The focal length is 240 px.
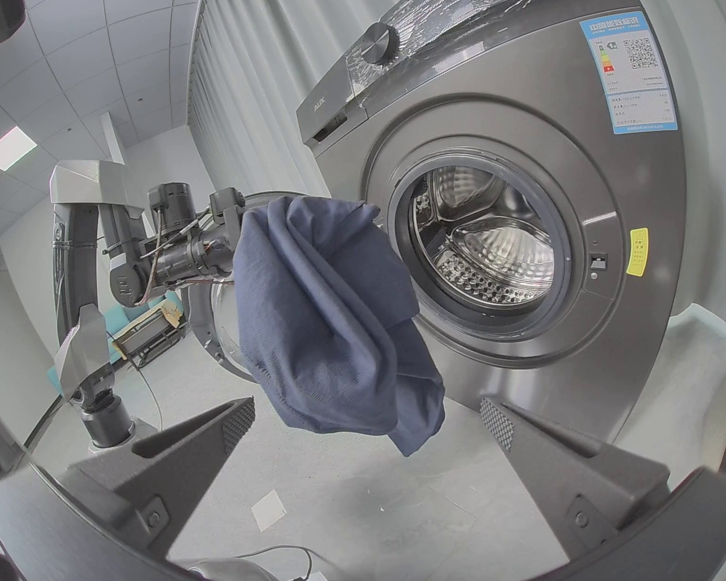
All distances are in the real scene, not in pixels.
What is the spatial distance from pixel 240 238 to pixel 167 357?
8.901 feet

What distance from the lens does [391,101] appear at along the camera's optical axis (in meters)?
0.285

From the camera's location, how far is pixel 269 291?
0.183 metres

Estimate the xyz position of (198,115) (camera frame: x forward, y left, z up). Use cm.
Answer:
(242.3, 225.5, 235.0)

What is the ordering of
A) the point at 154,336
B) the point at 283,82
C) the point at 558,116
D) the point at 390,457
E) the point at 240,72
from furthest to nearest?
the point at 154,336, the point at 240,72, the point at 283,82, the point at 390,457, the point at 558,116

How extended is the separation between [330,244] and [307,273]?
4.6 centimetres

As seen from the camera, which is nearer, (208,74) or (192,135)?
(208,74)

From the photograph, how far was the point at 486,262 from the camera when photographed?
24.61 inches

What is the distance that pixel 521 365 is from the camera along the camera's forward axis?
378 millimetres

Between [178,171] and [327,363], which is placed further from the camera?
[178,171]

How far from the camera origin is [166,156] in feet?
9.550

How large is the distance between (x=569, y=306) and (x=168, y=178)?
185.25 inches

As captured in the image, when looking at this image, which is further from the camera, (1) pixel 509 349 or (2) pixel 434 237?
(2) pixel 434 237

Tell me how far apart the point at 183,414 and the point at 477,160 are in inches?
65.94

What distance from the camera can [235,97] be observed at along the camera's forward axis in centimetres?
151.2

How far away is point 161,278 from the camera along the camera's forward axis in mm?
246

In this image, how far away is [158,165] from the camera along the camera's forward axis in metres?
2.861

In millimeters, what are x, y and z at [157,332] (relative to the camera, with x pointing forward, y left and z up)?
(2220, 2315, -505)

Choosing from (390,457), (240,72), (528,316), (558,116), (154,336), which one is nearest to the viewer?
(558,116)

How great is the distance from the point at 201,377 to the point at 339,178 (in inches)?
64.18

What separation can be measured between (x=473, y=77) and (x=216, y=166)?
12.269 ft

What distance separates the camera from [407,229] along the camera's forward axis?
0.491m

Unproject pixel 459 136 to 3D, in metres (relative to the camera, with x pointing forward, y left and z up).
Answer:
(0.266, -0.125, 0.198)
